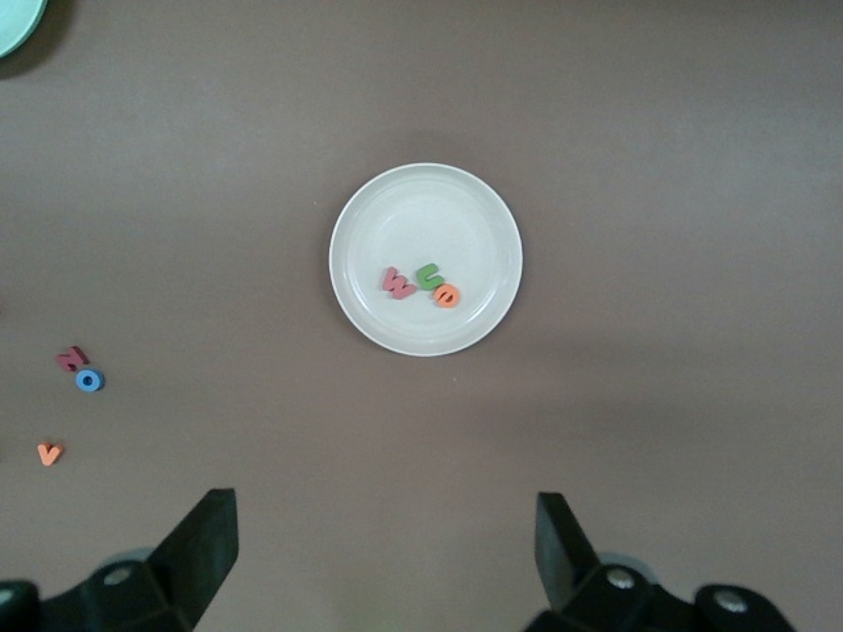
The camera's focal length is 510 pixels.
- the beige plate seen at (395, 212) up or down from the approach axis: up
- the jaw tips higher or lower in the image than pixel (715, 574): higher
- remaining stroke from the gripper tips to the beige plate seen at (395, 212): 38.3cm
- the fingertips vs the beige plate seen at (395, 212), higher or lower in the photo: lower
